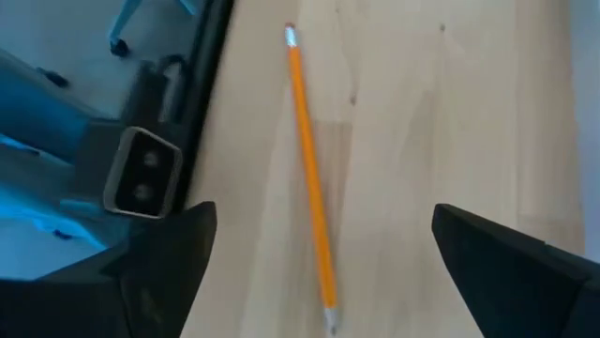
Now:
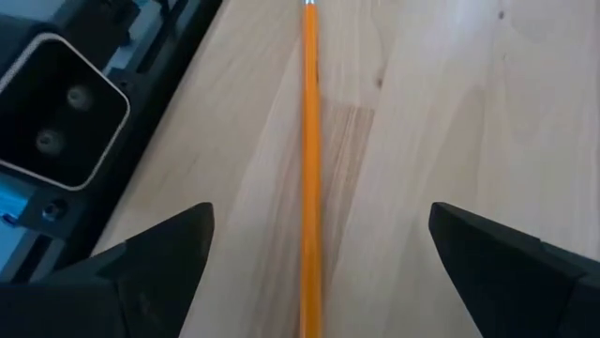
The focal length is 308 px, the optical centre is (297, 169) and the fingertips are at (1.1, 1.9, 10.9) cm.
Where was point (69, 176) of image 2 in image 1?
[152, 209]
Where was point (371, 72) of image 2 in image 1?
[346, 93]
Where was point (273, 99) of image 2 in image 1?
[277, 127]
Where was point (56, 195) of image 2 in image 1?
[141, 222]
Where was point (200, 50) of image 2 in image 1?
[213, 95]
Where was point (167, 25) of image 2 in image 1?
[189, 81]
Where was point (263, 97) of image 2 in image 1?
[269, 126]
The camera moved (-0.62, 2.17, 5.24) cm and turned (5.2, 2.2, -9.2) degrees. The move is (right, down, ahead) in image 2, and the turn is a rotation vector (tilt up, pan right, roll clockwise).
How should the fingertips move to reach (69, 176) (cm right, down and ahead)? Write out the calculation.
Same point in image 1: (152, 209)
Lens distortion: small
Without the rotation = (152, 209) rotated by (-5.2, -2.2, 9.2) degrees = (128, 213)
Shift in x = 128 − 69 = 59 px
Pixels from centre = 128 − 297 = -169 px
Depth = (focal length × move right − pixels from centre × move ahead) ÷ shift = (308 × (-0.62) − (-169) × 5.24) ÷ 59 = (-190.96 − (-885.56)) ÷ 59 = 694.6 ÷ 59 = 11.8 cm
Right of the camera ≈ -8.9 cm
Down from the camera ≈ 0.3 cm
From the fingertips = (right, down, depth) − fingertips = (-8.9, 0.3, 11.8) − (1.1, 1.9, 10.9) = (-10.0, -1.6, 0.9) cm
Between the fingers? no
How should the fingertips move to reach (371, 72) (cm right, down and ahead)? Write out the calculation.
Same point in image 1: (346, 93)
Lens distortion: small
Without the rotation = (346, 93) rotated by (-5.2, -2.2, 9.2) degrees = (342, 130)
Shift in y = 130 − 72 = 58 px
Pixels from centre = 130 − 169 = -39 px
Depth = (focal length × move down − pixels from centre × move ahead) ÷ shift = (308 × 2.17 − (-39) × 5.24) ÷ 58 = (668.36 − (-204.36)) ÷ 58 = 872.72 ÷ 58 = 15.0 cm
Right of the camera = (x − centre x) × depth ÷ focal length = (371 − 297) × 15.0 ÷ 308 = 3.6 cm
Down from the camera = (y − centre y) × depth ÷ focal length = (72 − 169) × 15.0 ÷ 308 = -4.7 cm
From the fingertips = (right, down, depth) − fingertips = (3.6, -4.7, 15.0) − (1.1, 1.9, 10.9) = (2.5, -6.6, 4.1) cm
Between the fingers? no
